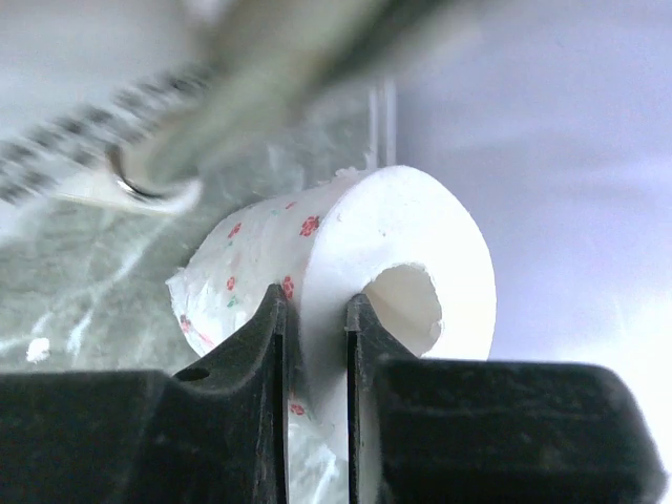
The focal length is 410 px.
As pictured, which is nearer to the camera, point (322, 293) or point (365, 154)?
point (322, 293)

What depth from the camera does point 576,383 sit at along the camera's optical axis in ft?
0.115

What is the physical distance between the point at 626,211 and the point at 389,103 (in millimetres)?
186

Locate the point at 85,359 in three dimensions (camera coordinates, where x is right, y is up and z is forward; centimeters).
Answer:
(-12.6, -5.4, 20.0)

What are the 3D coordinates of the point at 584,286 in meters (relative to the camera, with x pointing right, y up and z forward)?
(0.136, -0.021, 0.233)

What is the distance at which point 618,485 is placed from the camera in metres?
0.030

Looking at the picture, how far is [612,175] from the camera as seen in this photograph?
0.223 metres

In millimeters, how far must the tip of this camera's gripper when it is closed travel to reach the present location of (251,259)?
38

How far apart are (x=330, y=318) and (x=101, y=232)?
0.151 meters

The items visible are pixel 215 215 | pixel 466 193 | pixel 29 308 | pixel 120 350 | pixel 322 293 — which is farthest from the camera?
pixel 466 193

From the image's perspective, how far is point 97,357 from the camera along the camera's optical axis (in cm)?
20.3

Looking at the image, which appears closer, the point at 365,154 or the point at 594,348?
the point at 594,348

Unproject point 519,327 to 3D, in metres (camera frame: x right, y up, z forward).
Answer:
(0.113, -0.050, 0.264)

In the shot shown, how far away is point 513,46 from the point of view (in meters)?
0.274

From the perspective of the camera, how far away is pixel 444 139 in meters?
0.319

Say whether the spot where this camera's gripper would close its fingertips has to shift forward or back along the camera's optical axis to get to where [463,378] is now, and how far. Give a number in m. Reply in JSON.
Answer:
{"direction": "back", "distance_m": 0.115}

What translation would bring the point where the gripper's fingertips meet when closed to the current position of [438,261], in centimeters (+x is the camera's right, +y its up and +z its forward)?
(4.1, 1.2, 1.6)

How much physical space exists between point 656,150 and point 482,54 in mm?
138

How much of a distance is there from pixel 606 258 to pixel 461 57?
0.592 ft

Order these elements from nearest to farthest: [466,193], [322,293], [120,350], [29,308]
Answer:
[322,293], [29,308], [120,350], [466,193]

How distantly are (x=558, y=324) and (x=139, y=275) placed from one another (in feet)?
0.781

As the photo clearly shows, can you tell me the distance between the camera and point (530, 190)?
0.855 ft

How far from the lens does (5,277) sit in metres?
0.182

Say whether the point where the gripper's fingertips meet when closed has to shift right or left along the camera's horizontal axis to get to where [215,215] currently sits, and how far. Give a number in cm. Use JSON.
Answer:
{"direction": "left", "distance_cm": 7.0}

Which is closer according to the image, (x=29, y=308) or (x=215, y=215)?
(x=29, y=308)

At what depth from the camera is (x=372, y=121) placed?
306 mm
